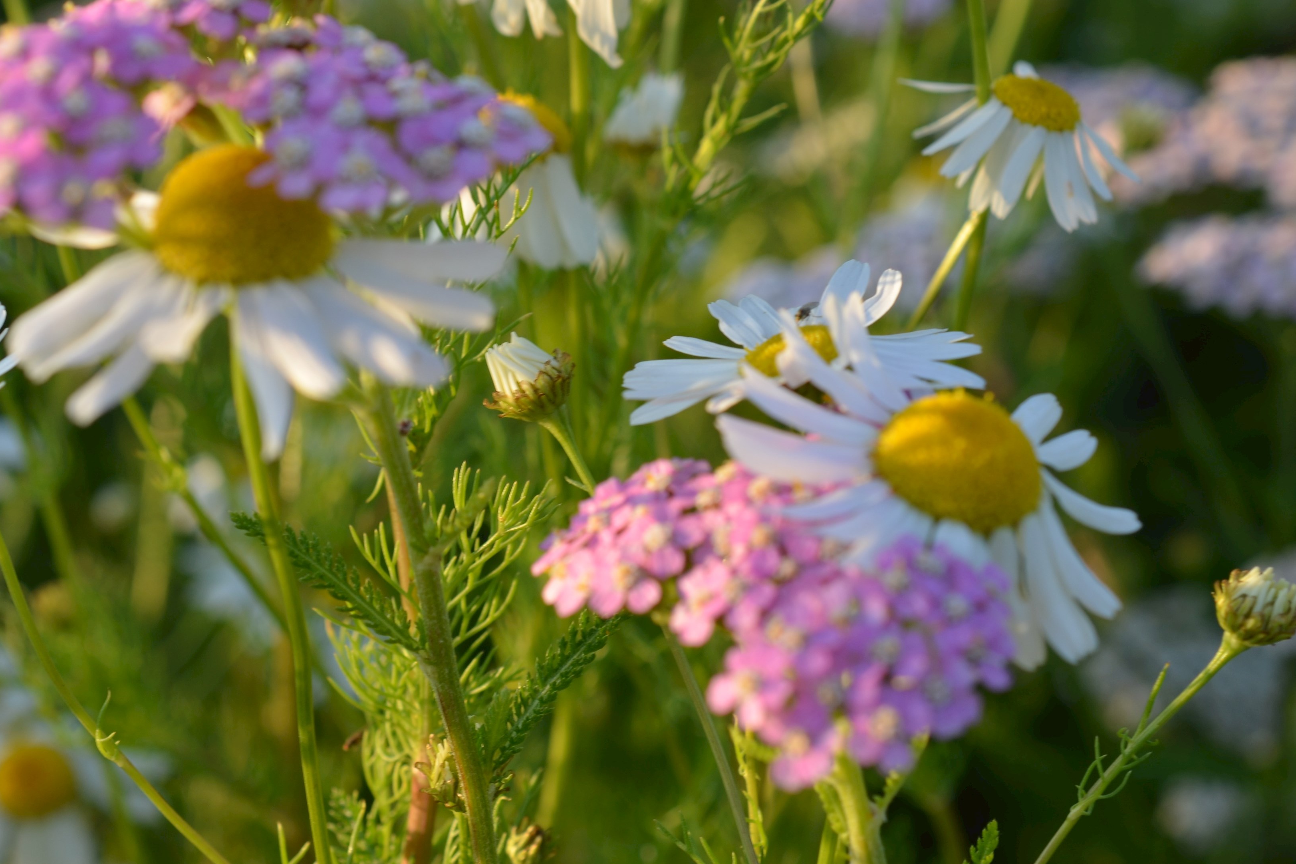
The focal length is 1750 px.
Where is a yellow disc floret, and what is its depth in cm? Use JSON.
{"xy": [236, 224], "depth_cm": 12.9}
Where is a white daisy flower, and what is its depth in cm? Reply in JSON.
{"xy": [260, 289], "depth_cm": 13.0}
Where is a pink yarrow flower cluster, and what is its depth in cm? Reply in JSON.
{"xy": [790, 613], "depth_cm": 12.4}
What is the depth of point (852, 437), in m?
0.14
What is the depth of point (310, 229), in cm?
13.2
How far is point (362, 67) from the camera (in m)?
0.13
